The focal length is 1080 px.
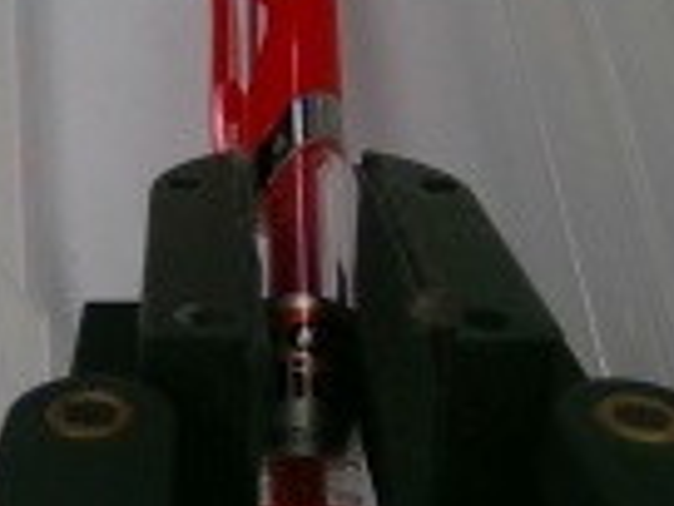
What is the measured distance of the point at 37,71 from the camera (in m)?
0.144

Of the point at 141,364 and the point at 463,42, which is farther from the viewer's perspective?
the point at 463,42

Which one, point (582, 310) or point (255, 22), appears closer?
point (255, 22)

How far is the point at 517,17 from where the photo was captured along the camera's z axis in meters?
0.147

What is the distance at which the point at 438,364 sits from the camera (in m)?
0.072

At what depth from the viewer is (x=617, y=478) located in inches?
2.56

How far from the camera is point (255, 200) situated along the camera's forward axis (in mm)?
90

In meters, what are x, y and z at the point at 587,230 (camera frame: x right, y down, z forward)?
(0.030, -0.003, 0.137)

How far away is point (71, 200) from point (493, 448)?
3.19 inches

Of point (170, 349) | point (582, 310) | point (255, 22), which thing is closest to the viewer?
point (170, 349)

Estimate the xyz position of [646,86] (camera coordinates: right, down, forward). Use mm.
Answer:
(39, -22, 144)

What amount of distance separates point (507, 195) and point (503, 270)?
60mm

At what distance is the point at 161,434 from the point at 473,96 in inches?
3.48

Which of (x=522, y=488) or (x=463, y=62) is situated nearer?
(x=522, y=488)

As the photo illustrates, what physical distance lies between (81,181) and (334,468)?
2.66 inches

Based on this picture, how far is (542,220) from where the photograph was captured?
5.42 inches

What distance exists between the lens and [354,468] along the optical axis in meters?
0.087

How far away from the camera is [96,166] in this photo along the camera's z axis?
0.140 metres

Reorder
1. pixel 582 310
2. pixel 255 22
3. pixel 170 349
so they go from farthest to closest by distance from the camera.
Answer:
1. pixel 582 310
2. pixel 255 22
3. pixel 170 349

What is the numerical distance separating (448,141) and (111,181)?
1.73 inches

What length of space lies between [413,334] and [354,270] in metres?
0.018

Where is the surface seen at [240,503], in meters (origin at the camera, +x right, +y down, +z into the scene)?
(-0.007, 0.017, 0.074)

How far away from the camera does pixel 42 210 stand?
5.42 inches
